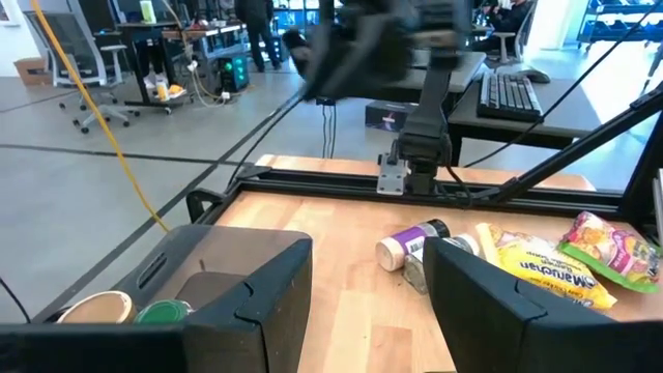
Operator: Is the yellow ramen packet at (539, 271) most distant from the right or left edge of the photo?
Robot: Left.
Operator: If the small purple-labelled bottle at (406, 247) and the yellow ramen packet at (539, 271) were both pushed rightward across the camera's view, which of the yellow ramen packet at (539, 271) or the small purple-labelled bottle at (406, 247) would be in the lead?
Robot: The yellow ramen packet.
